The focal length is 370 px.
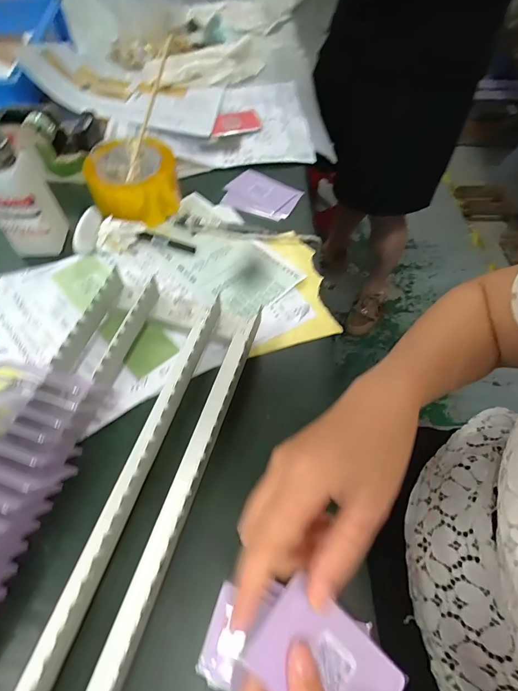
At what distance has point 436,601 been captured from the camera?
33.8cm

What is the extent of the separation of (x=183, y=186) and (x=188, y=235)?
0.293 feet

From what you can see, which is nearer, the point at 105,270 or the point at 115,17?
the point at 105,270

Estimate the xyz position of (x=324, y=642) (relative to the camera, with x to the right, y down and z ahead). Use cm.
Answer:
(3.5, 16.2, 19.8)

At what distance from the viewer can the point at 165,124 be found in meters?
0.53

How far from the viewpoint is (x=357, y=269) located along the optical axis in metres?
1.38

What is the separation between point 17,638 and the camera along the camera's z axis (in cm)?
25.4

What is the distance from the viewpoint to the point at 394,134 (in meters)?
1.07

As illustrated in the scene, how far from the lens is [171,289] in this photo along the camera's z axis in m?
0.41

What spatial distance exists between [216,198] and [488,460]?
1.438ft

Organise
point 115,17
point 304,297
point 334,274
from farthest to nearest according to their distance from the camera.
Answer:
point 334,274, point 115,17, point 304,297

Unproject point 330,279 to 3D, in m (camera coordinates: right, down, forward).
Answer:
(0.249, -0.231, 1.328)

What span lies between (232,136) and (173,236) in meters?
0.21

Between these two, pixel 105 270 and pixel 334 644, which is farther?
pixel 105 270

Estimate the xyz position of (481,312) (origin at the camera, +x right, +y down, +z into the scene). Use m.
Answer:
(0.190, -0.028, 0.330)

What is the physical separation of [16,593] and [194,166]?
0.52 metres

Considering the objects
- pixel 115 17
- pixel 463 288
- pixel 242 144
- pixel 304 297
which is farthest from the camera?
pixel 115 17

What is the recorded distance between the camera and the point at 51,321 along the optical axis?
0.38m

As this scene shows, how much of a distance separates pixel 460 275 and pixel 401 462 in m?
1.35

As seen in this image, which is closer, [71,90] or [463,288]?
[463,288]

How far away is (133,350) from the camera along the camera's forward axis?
361 millimetres

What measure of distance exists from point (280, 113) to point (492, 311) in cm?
44.3

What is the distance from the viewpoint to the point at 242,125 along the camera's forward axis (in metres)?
0.56
